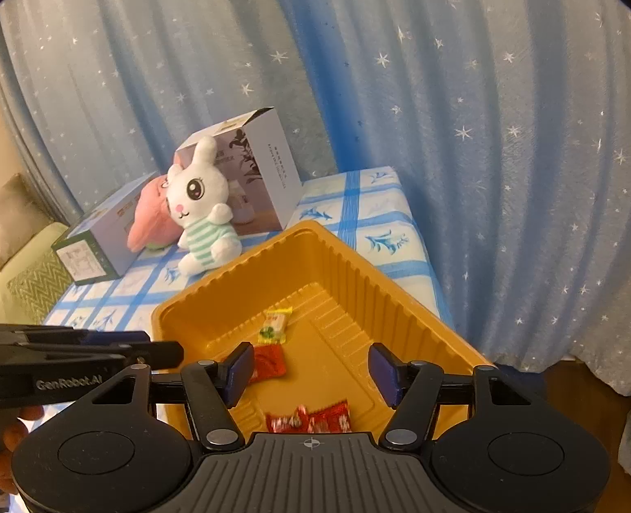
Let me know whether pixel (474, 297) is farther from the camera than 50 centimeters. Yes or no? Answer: yes
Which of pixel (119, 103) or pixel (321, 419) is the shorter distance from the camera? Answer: pixel (321, 419)
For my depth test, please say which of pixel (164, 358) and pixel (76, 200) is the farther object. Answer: pixel (76, 200)
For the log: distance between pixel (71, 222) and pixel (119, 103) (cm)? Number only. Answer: 91.7
